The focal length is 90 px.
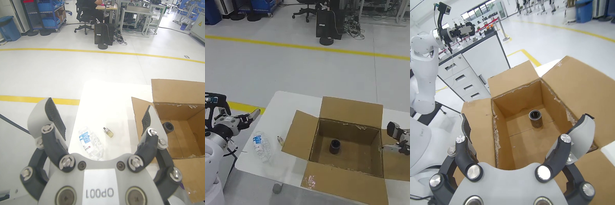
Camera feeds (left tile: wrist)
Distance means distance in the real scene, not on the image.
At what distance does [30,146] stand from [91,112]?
19.15 inches

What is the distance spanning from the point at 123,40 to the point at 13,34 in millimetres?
3066

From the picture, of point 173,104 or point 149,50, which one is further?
point 149,50

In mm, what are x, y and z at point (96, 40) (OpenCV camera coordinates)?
(-167, -1591, 2312)

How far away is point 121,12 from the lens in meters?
2.877

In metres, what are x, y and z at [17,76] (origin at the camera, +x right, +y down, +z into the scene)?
(-1.506, -0.452, 1.569)

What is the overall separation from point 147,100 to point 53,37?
3.075 metres

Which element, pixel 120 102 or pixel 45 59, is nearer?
pixel 120 102

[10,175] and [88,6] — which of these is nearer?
[10,175]

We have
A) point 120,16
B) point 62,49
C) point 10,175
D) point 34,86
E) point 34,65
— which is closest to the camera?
point 10,175

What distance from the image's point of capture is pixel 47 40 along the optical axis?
236.4 centimetres

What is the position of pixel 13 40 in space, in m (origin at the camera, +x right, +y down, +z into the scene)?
(-2.489, -1.710, 2.353)

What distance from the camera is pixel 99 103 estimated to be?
0.603 meters

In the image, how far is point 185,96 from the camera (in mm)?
425

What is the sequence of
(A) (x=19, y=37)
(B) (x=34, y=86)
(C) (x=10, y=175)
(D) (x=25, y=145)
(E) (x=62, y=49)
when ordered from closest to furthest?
(C) (x=10, y=175)
(D) (x=25, y=145)
(B) (x=34, y=86)
(E) (x=62, y=49)
(A) (x=19, y=37)

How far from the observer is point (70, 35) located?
103.05 inches

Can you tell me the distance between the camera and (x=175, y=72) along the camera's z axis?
6.126 feet

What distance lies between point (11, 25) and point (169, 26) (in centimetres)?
568.9

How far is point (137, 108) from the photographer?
1.189 feet

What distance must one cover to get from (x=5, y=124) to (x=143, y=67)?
7.052 ft

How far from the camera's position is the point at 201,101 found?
1.381 ft

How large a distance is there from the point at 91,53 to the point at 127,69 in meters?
0.949

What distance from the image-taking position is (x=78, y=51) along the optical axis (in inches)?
83.65
